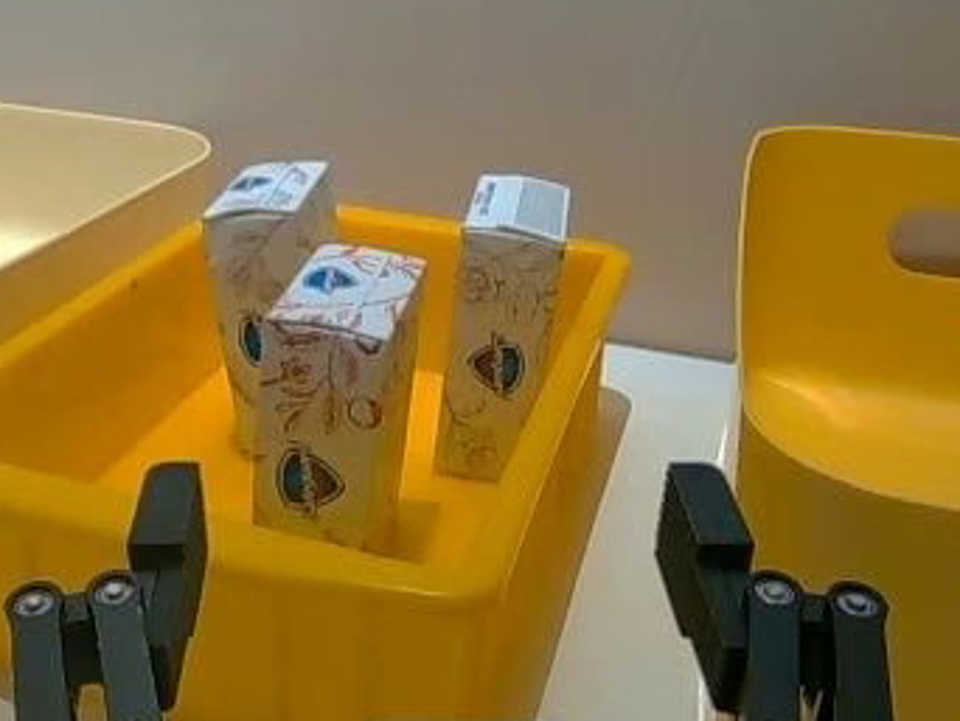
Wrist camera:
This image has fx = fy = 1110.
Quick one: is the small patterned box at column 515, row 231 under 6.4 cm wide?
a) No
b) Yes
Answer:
b)
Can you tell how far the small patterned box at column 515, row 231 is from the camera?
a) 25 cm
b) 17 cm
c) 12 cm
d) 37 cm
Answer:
d)
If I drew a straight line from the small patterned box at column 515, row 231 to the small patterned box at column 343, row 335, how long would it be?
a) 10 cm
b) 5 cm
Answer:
a)
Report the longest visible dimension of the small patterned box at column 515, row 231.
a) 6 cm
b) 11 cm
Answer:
b)
